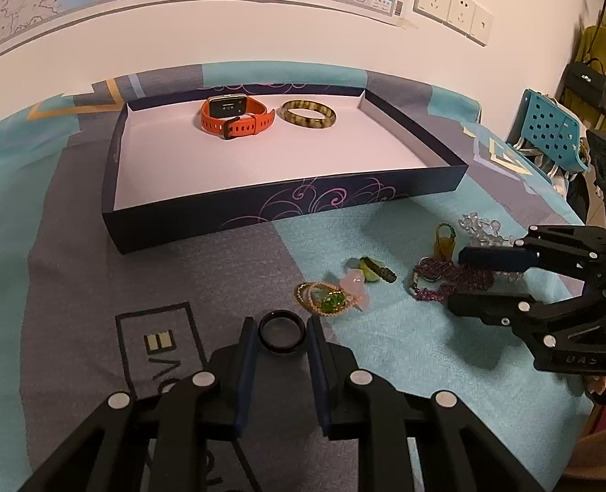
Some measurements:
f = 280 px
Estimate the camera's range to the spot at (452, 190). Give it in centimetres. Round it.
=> 25 cm.
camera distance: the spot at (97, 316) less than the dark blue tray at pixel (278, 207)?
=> Yes.
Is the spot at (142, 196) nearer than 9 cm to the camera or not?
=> No.
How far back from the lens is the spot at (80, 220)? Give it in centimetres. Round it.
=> 15 cm.
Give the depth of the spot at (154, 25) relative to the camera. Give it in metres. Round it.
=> 0.23 m.
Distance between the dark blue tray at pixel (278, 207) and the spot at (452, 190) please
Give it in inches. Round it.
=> 7 in.
